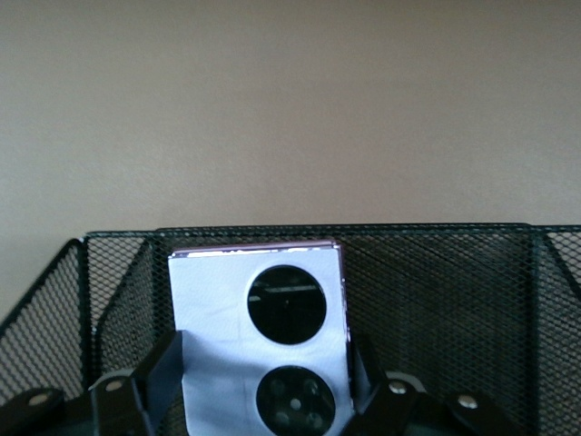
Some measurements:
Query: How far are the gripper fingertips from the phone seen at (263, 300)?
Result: Around 3.1 cm to the phone seen at (263, 300).
